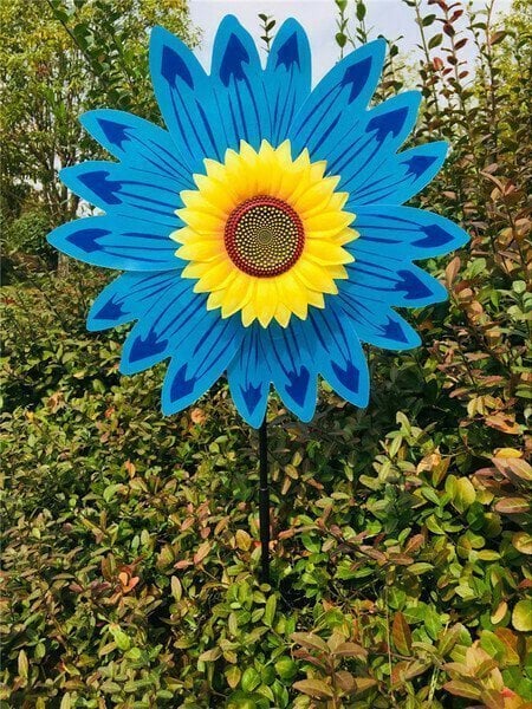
Query: Width across the blue petal near column 186, row 99, please. Reply in plain English.
Result: A gripper closing on the blue petal near column 186, row 99 needs an opening of about 4.8 centimeters.
Query: What's the overall length of the blue petal near column 186, row 99? Reply in plain English.
Result: Tip to tip, the blue petal near column 186, row 99 measures about 13.0 centimeters.
Query: What is the true length of the yellow petal near column 292, row 293, not its size in pixels? Reply in plain English.
Result: The length of the yellow petal near column 292, row 293 is about 4.4 centimeters.
